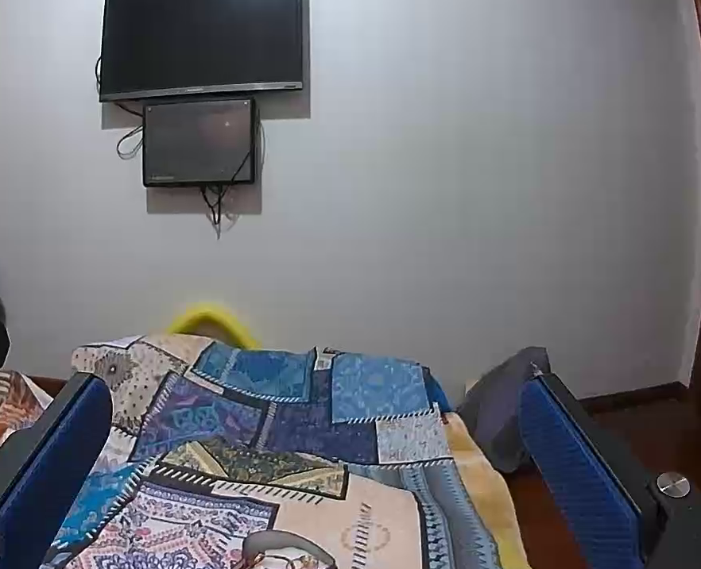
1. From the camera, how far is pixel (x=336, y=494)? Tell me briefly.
Estimated at 57 cm.
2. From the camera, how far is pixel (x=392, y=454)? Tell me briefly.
Estimated at 81 cm.
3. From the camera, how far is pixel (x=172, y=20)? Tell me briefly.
Estimated at 142 cm.
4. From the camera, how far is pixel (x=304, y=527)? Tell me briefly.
Estimated at 50 cm.
